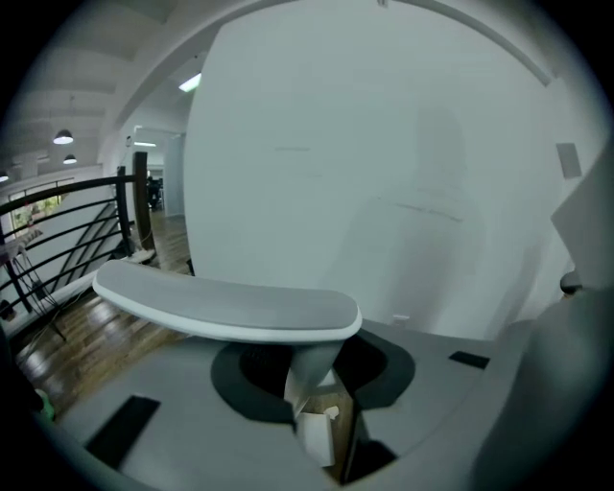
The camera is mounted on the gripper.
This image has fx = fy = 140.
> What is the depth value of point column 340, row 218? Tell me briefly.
Point column 340, row 218 sits about 51.9 cm away.
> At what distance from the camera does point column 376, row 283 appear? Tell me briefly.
Estimated at 55.5 cm.
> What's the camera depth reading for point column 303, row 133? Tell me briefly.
The camera is 45.5 cm from point column 303, row 133.
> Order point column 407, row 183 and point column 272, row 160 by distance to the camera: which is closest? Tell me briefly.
Point column 407, row 183.
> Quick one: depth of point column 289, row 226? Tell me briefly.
Looks like 58.1 cm.
